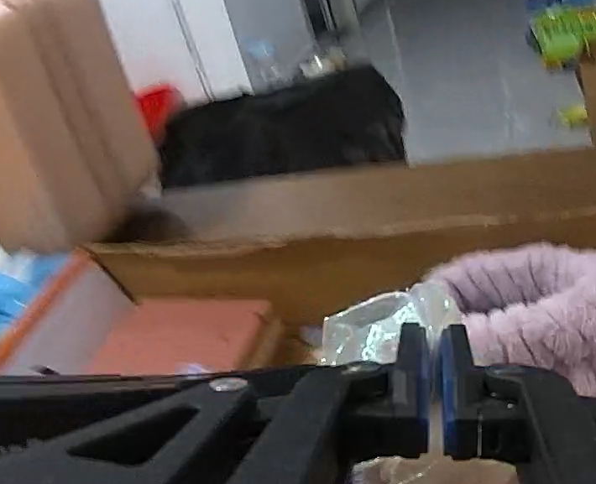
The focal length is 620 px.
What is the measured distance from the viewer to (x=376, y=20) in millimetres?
3981

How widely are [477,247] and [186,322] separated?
0.166 meters

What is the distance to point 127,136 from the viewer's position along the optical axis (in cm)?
53.8

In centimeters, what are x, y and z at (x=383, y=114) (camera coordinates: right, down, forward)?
(14.6, -22.2, 106.7)

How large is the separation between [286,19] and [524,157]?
9.698ft

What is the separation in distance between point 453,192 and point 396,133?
25.76 inches

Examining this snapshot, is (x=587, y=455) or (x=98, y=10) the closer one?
(x=587, y=455)

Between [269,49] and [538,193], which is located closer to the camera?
[538,193]

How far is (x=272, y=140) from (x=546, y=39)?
5.720 feet

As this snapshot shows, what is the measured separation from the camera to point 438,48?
3162 millimetres

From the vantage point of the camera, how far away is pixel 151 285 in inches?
14.71

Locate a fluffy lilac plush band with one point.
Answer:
(538, 307)

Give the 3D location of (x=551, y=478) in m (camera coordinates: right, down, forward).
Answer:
(0.028, 0.028, 0.064)

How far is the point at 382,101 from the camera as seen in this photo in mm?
1057

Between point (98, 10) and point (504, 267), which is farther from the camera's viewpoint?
point (98, 10)

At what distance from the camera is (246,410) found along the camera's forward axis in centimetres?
9.1

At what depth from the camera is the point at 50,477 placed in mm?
67

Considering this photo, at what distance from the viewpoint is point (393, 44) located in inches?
136.95
